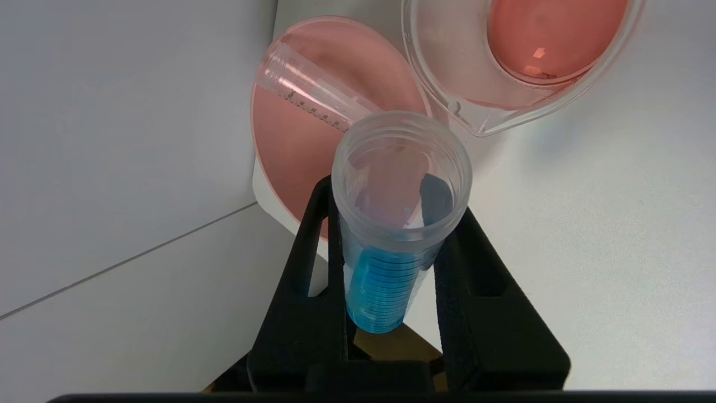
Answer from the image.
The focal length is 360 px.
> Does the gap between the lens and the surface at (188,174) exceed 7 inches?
Yes
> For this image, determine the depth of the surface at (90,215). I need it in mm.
279 millimeters
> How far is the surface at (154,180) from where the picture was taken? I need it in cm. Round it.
31 centimeters
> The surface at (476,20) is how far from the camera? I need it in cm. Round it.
22 centimeters
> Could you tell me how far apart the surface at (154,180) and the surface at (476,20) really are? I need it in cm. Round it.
28 centimeters
